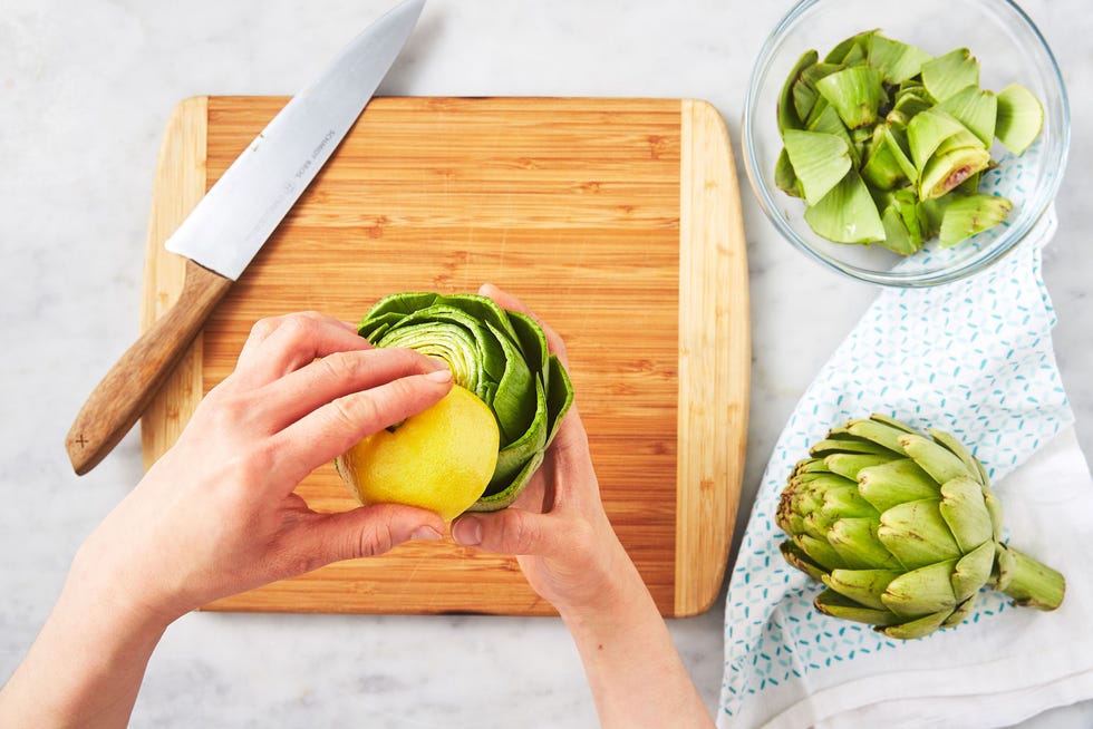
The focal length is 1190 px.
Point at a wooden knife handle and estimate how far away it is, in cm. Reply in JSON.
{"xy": [143, 371], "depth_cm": 68.2}
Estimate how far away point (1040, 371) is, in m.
0.69
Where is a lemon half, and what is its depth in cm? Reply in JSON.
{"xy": [427, 457], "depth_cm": 47.1}
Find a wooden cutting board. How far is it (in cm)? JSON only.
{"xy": [543, 244], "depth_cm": 70.4}
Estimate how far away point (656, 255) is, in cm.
70.4
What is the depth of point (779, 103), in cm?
68.8
